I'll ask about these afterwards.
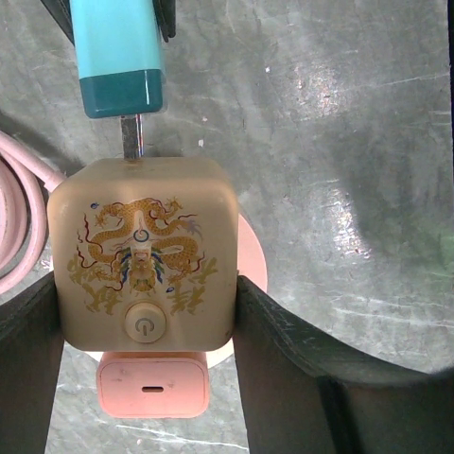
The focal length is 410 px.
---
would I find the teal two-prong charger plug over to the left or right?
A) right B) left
B
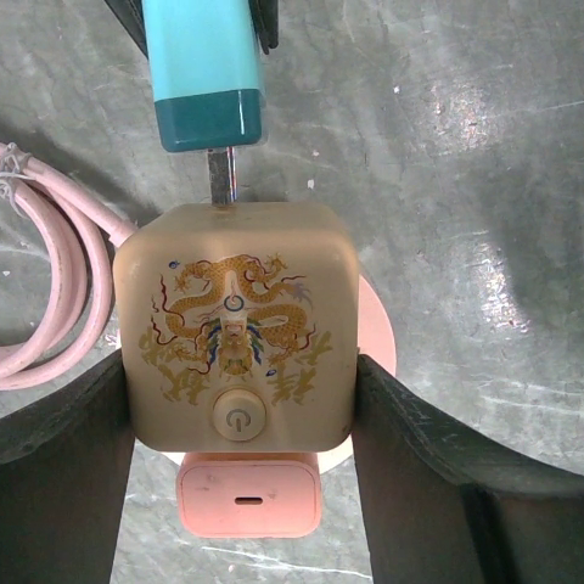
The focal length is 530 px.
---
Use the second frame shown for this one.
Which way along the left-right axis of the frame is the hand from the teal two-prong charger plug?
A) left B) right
B
